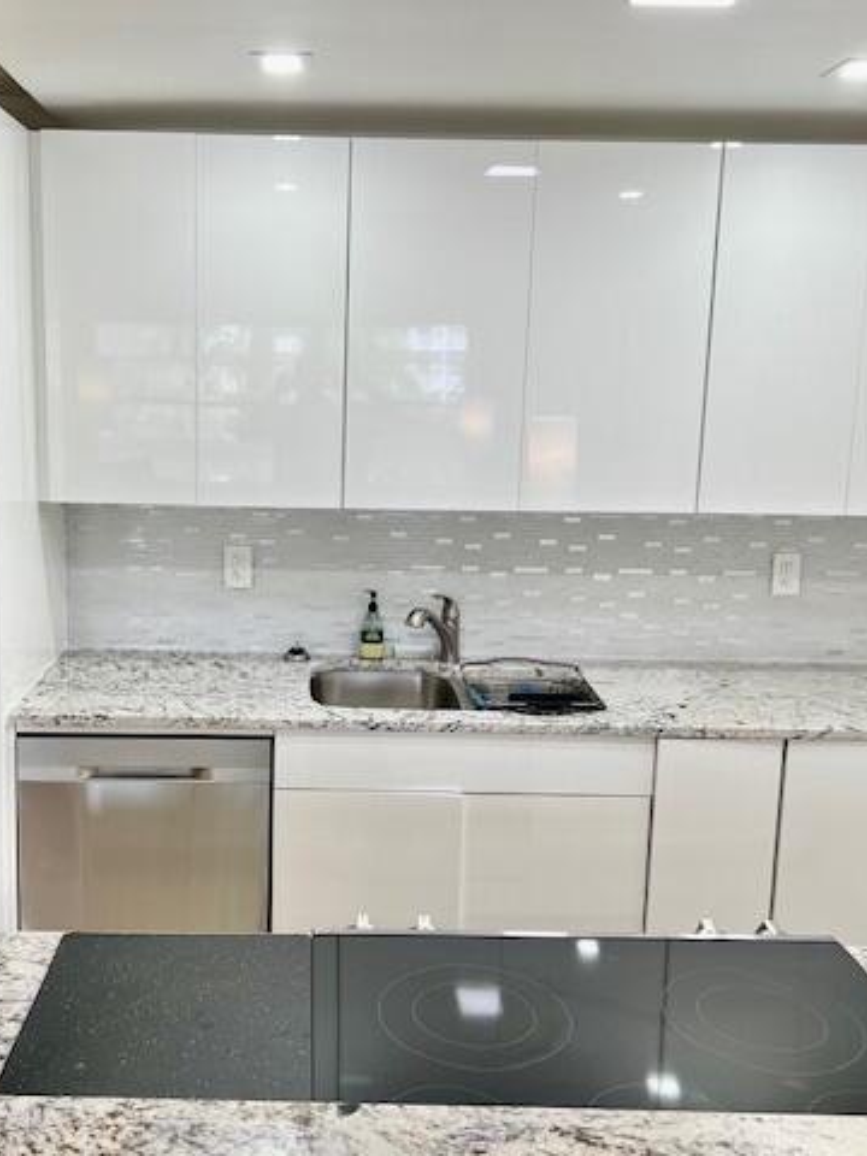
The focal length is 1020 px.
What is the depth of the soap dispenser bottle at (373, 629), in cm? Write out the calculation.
Opposite edges: (372, 589), (371, 660)
Real size ~ 21.3 cm
Apparent size = sqrt((372 - 371)**2 + (660 - 589)**2) = 71 px
Distance = focal length * real size / apparent size = 1020 * 21.3 / 71 = 306.0 cm
